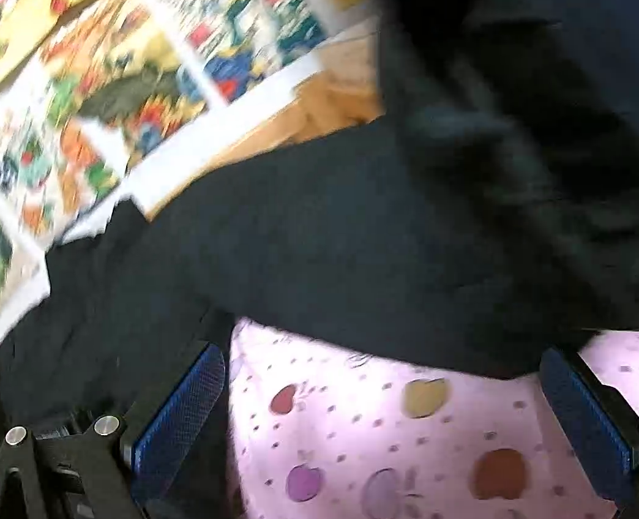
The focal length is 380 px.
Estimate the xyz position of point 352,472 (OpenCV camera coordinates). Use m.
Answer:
(0.008, 0.072, 0.113)

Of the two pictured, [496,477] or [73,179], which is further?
[73,179]

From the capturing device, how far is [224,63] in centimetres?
67.1

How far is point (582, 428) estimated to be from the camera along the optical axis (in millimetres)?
66

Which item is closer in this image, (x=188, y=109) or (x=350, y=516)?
(x=350, y=516)

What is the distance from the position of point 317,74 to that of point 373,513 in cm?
71.0

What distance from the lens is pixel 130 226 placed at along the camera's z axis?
552 millimetres

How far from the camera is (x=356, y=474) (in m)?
0.112

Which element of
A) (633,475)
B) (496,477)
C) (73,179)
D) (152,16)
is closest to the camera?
(633,475)

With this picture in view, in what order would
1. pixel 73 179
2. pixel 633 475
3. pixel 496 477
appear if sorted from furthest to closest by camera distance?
pixel 73 179 → pixel 496 477 → pixel 633 475

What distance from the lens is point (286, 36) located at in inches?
26.51

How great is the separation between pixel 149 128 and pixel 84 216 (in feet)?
0.801

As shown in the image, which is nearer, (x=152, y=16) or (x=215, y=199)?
(x=215, y=199)

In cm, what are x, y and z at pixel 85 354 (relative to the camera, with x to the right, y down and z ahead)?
(-30.2, 12.2, 40.5)

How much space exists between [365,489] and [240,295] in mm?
155

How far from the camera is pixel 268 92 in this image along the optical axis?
718 mm

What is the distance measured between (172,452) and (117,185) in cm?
77.9

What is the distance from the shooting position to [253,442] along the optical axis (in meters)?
0.157

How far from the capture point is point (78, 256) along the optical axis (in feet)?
1.838

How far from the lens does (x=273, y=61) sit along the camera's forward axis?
0.691 m

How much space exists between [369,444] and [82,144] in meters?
0.806

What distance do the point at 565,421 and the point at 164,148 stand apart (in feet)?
2.596

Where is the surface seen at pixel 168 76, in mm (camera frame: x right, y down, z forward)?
(-315, -354, 652)
